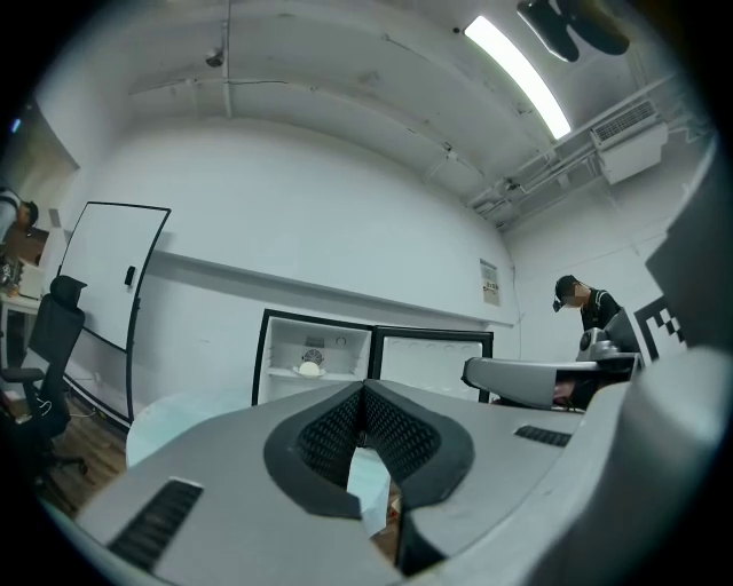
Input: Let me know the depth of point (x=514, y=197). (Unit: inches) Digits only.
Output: 68.3
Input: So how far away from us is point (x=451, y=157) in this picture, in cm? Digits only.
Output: 137.7
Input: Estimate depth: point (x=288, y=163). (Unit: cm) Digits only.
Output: 116.5
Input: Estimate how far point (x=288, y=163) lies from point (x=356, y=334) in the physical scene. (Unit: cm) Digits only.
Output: 148.2
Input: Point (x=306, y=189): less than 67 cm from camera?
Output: No
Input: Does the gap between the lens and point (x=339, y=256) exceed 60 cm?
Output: Yes
